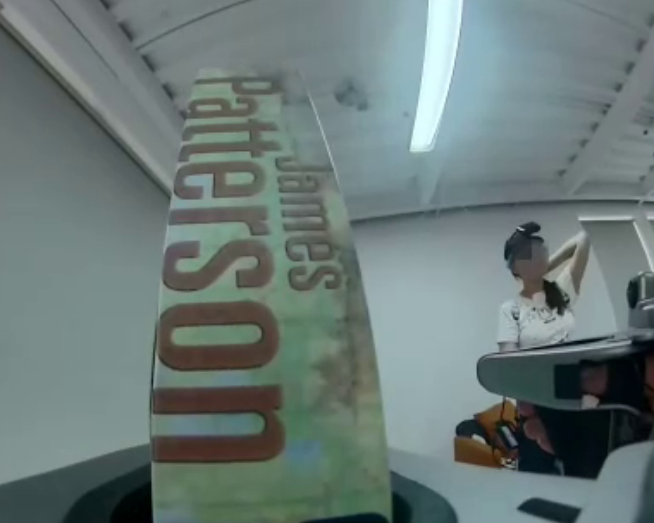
closest to lens, point (438, 104) or point (393, 169): Point (438, 104).
distance from point (393, 169) to point (456, 265): 1.19 m.
real distance point (81, 353) to point (453, 171): 3.42 m.
point (453, 171) to point (109, 252) depth separation: 1.58 m.
proximity winner point (456, 265) vs point (477, 398): Point (477, 398).
sensor-to-point (81, 353) distance: 0.83 m.
